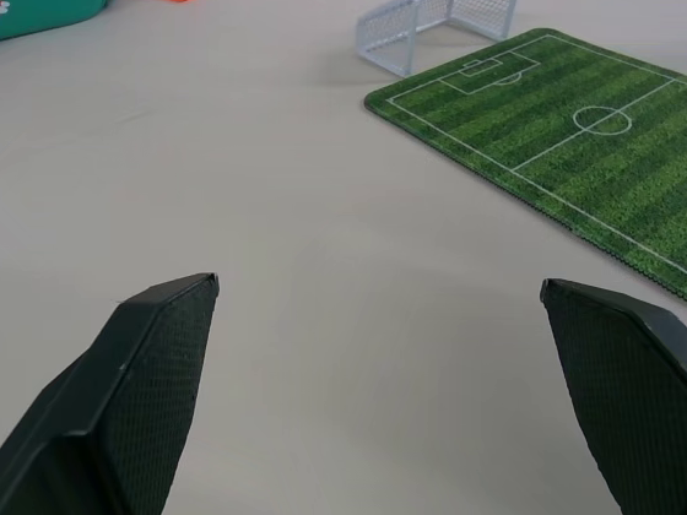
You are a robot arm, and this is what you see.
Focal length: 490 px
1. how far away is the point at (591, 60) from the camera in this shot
~0.360 meters.
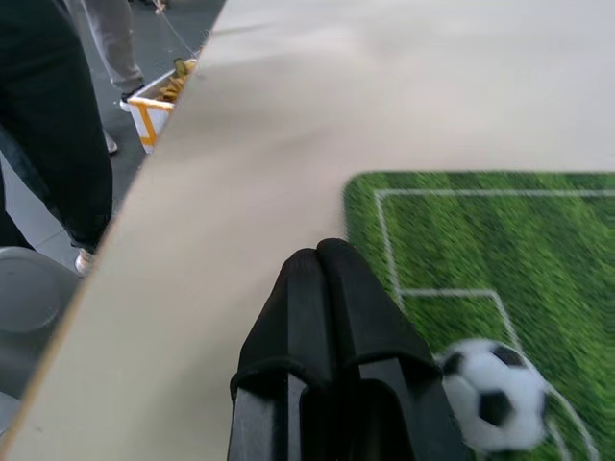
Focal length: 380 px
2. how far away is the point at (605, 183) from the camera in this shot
~0.157 meters.
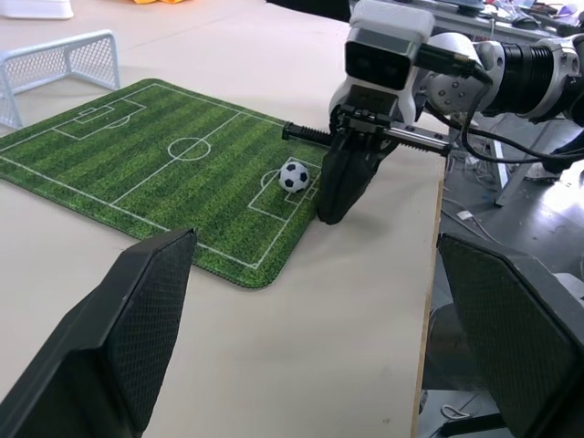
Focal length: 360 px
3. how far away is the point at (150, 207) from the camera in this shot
~0.235 meters.
